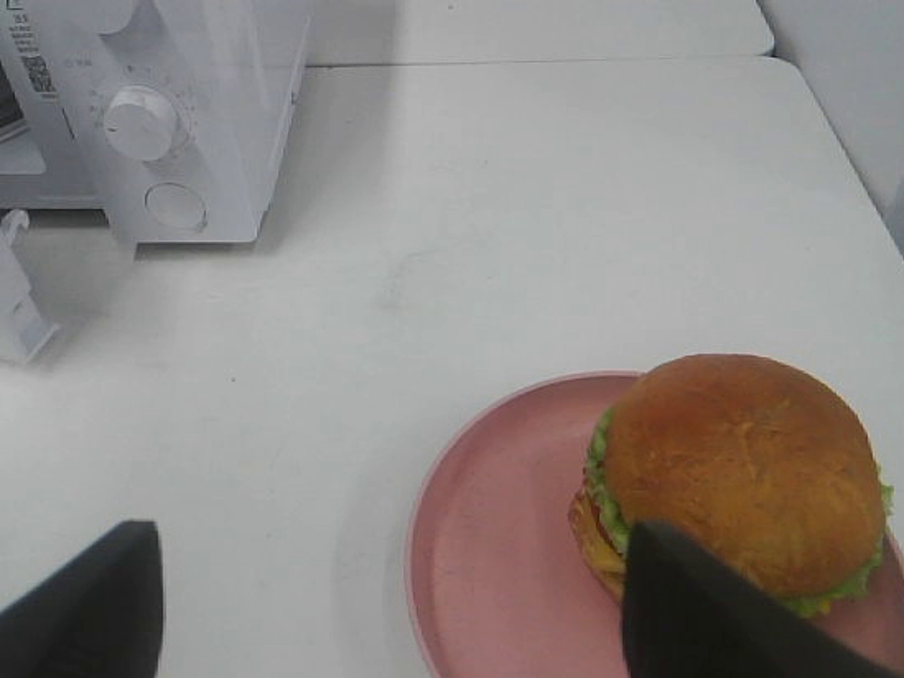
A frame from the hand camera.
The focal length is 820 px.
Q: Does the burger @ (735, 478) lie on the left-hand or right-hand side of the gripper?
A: Right
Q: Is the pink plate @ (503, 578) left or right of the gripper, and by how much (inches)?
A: 2.1 inches to the right
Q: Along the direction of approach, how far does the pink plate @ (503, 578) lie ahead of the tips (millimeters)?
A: 213 millimeters
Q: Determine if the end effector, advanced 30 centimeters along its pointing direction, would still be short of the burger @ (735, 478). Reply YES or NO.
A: NO
